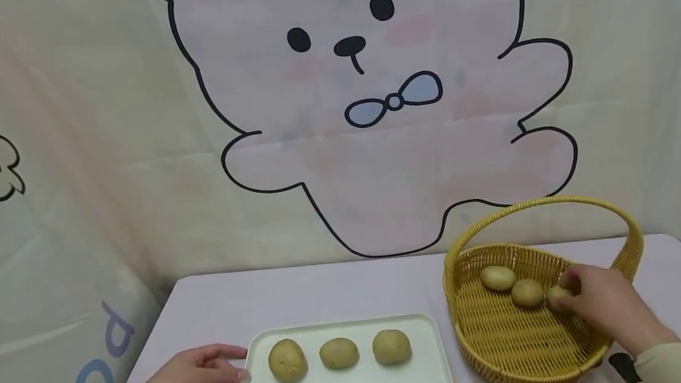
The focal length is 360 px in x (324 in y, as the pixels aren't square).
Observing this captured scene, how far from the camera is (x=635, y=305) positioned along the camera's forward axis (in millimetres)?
420

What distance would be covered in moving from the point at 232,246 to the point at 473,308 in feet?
1.537

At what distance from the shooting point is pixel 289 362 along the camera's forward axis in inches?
20.85

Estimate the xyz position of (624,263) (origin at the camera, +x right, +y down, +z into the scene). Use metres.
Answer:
(0.385, 0.108, 0.458)

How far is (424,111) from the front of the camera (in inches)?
22.57

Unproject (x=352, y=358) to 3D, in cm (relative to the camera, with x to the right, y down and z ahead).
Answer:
(1.8, 27.6, 53.9)

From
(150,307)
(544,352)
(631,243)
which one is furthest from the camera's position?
(150,307)

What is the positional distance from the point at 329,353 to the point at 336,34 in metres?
0.516

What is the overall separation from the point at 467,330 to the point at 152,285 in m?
0.629

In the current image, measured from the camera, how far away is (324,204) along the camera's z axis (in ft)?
2.226

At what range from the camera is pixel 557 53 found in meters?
0.531

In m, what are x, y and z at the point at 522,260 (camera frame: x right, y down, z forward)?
(0.321, 0.134, 0.610)

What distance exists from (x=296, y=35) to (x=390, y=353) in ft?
1.739

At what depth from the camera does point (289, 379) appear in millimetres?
522

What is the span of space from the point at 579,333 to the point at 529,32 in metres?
0.517

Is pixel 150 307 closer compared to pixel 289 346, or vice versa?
pixel 289 346

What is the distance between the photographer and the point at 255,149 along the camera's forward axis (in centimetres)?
62.9

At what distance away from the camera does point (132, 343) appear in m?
0.659

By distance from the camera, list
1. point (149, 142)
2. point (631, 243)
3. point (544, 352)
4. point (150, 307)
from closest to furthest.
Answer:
1. point (631, 243)
2. point (544, 352)
3. point (149, 142)
4. point (150, 307)

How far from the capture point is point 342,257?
0.740 metres

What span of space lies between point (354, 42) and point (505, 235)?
492 millimetres

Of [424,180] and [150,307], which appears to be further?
[150,307]
